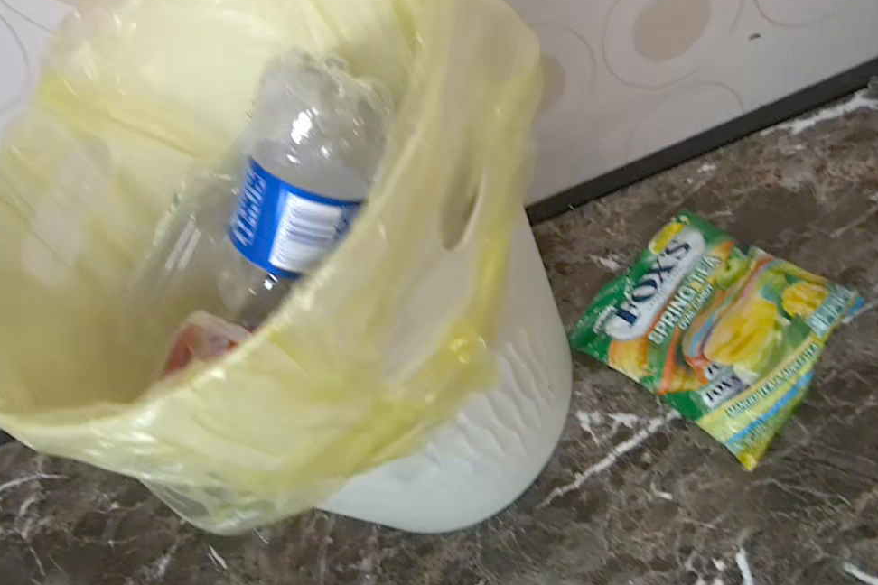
[request] Is a right pan the correct fix for the green-yellow snack packet located at column 716, row 324 being off-centre? Answer in JSON.
[reply] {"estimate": "yes"}
[request] To slide the green-yellow snack packet located at column 716, row 324 away from the centre of the photo, which side of it should you push on, left or right? Answer in JSON.
[reply] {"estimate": "left"}
